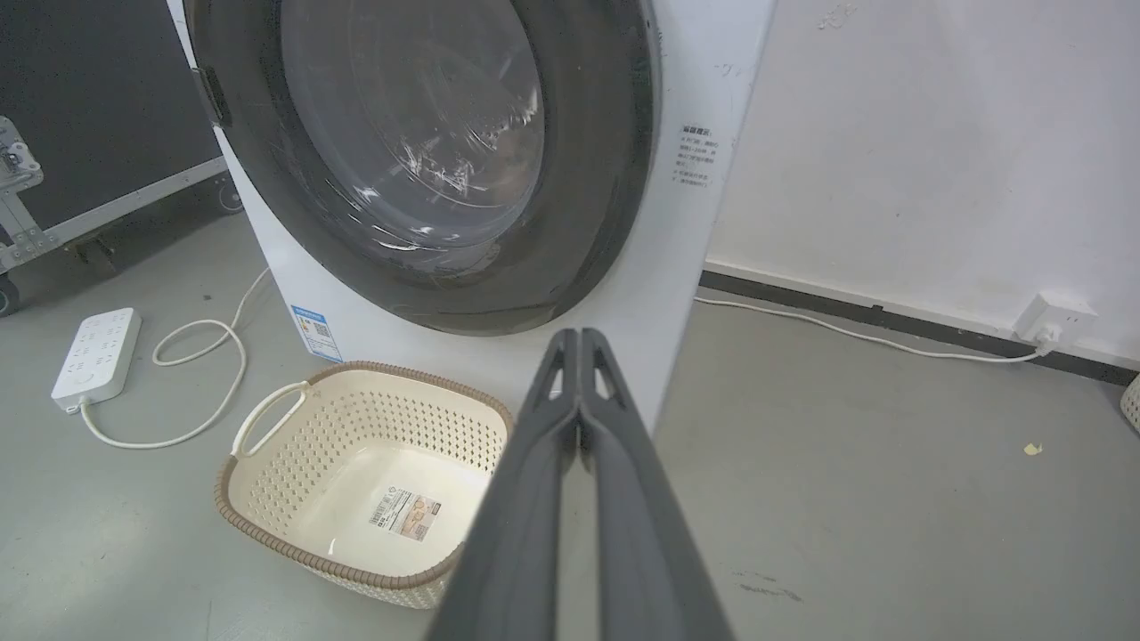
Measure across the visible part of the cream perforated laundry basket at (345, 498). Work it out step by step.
Actual size ≈ 25.8 cm
Edge pixels: (315, 573), (399, 367)
Size in the image = √((399 − 315)² + (573 − 367)²) = 222 px
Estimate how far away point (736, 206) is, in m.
0.90
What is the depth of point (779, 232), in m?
0.90
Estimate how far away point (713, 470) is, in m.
0.67
